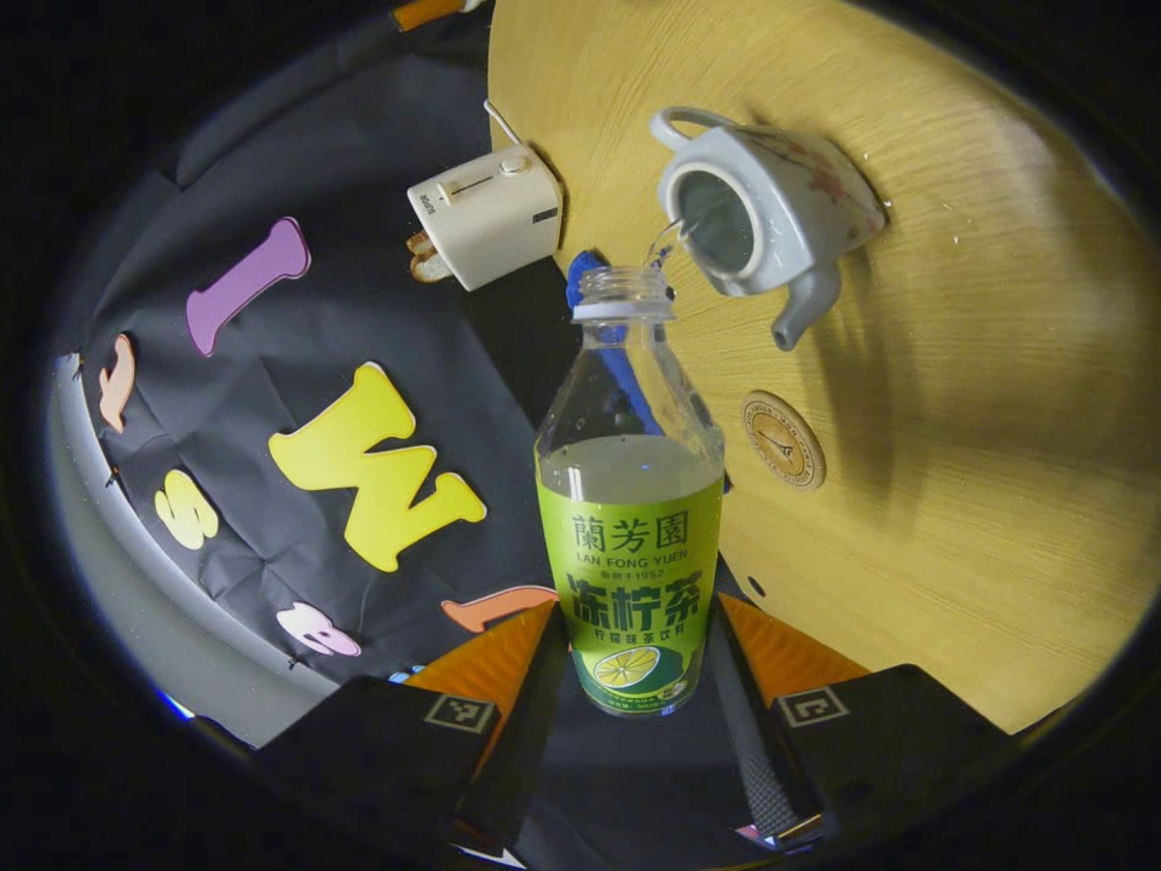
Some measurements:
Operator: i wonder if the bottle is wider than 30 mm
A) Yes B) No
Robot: A
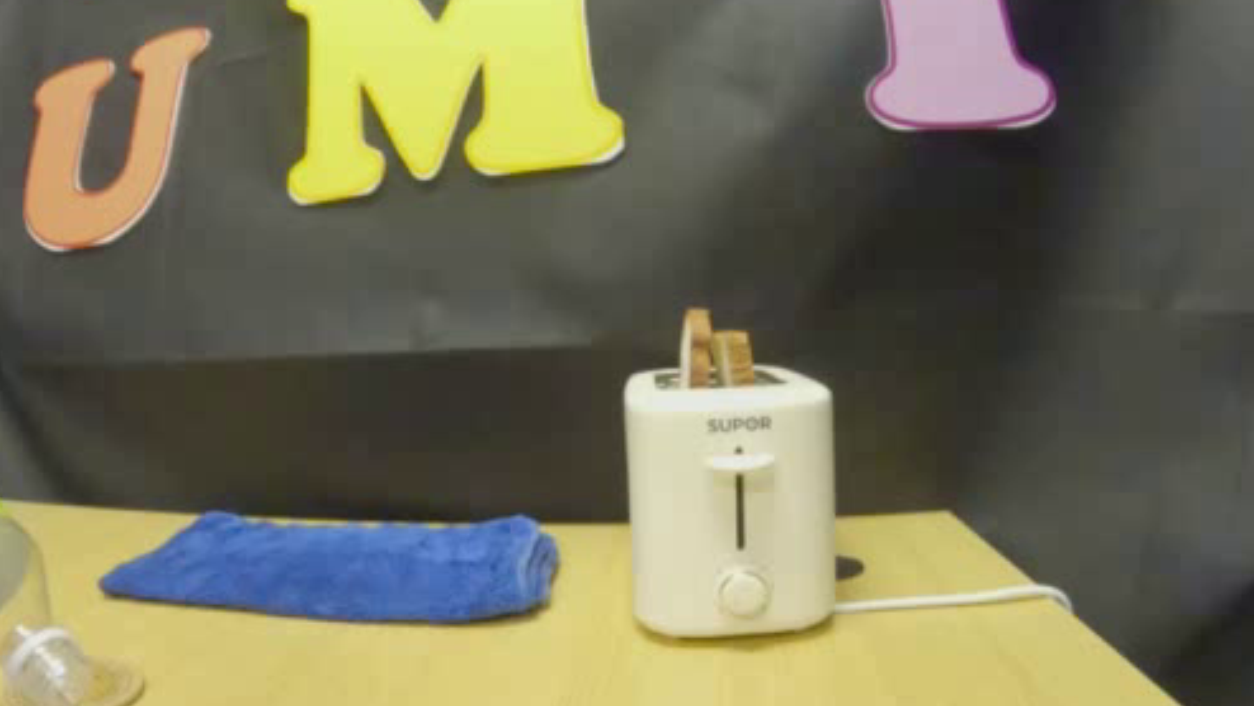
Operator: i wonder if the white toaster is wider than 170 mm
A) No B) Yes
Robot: A
